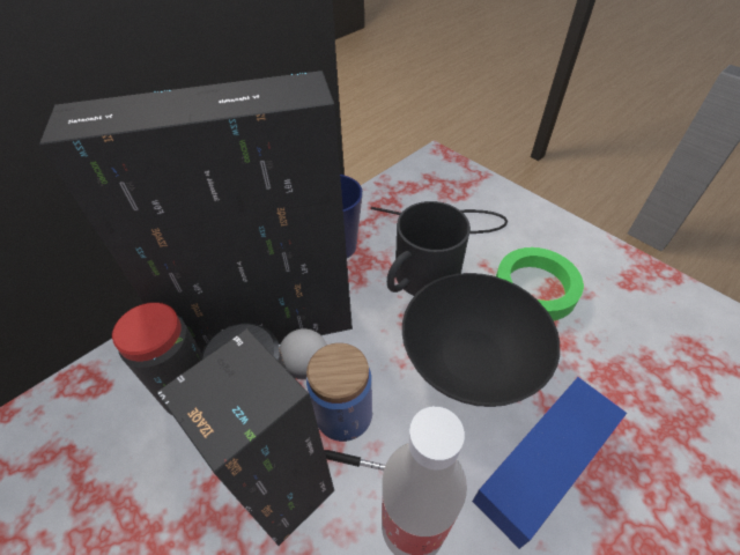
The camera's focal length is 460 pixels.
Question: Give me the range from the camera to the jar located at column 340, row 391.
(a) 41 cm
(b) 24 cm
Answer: a

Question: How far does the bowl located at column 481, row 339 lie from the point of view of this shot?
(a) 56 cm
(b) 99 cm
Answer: a

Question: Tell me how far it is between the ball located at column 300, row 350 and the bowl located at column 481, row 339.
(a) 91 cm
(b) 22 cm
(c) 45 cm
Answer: b

